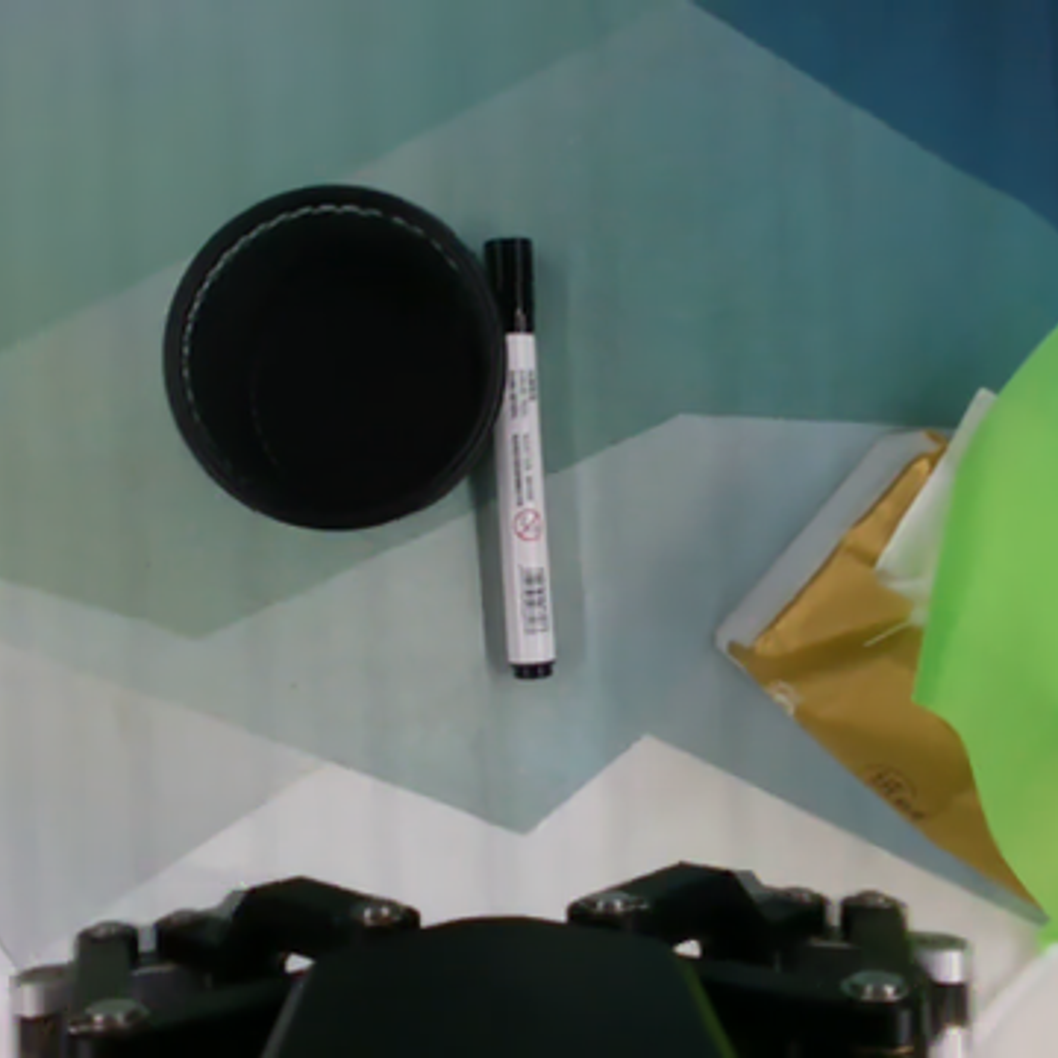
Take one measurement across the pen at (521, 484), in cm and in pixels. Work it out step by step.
Physical size ≈ 14.2 cm
Opposite edges: (508, 239), (532, 676)
Size in pixels = √((532 - 508)² + (676 - 239)²) = 438 px
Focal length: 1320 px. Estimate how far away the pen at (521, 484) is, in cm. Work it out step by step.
Depth = focal length × physical size / size in pixels = 1320 × 14.2 / 438 = 42.8 cm
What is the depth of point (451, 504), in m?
0.445
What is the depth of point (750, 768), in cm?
44.8
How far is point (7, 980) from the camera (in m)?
0.443
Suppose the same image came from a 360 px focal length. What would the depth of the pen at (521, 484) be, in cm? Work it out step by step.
Depth = focal length × physical size / size in pixels = 360 × 14.2 / 438 = 11.7 cm
